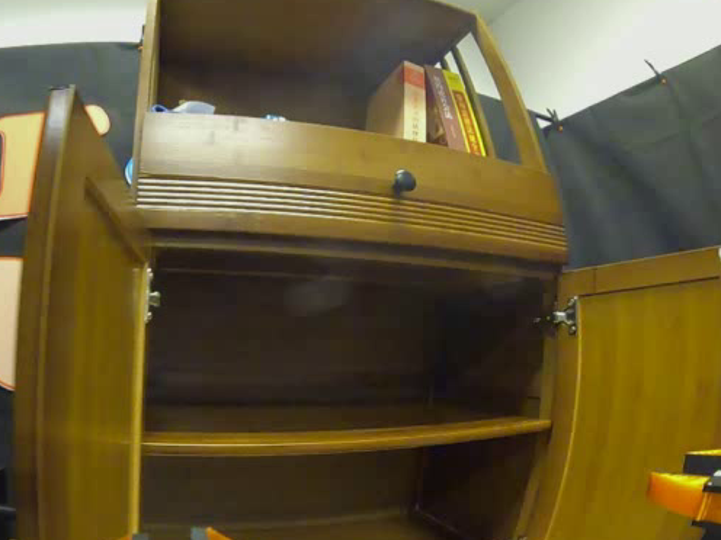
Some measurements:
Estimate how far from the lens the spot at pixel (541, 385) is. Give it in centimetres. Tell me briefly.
About 64.5 cm from the camera.
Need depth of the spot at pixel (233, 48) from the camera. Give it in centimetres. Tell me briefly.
Around 89.2 cm.
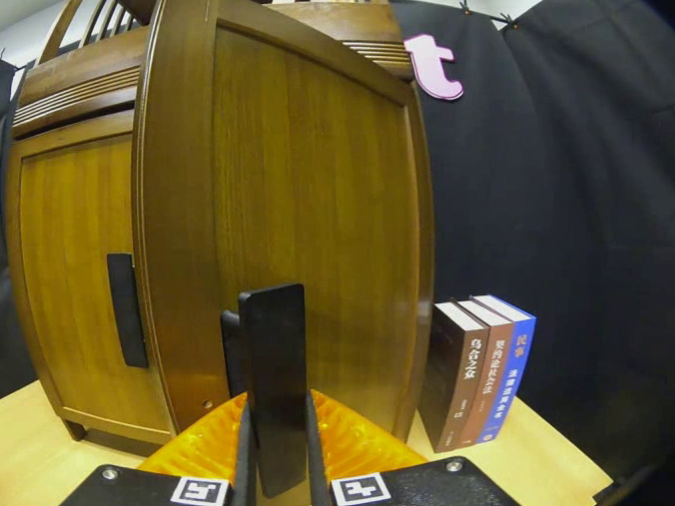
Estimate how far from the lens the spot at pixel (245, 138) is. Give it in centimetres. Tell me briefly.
About 15.5 cm from the camera.
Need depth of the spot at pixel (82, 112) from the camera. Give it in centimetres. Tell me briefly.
Around 28.1 cm.
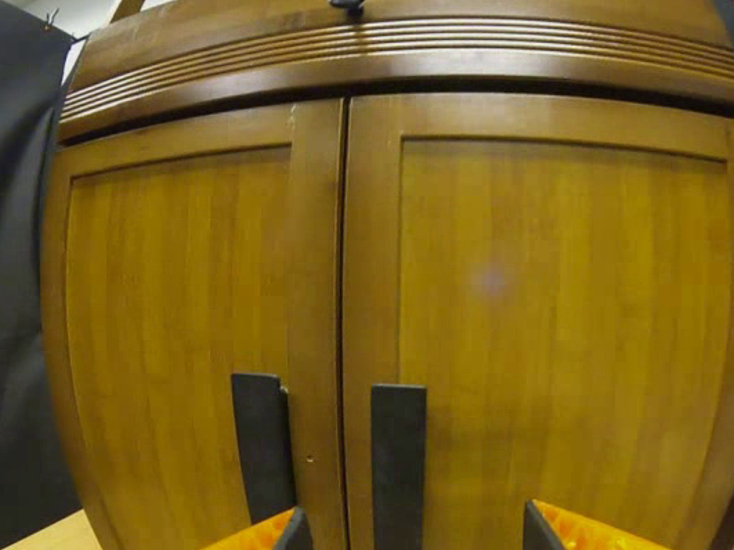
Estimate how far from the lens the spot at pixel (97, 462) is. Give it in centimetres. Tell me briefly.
About 32.8 cm from the camera.
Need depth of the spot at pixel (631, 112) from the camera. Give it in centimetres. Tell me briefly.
Around 23.0 cm.
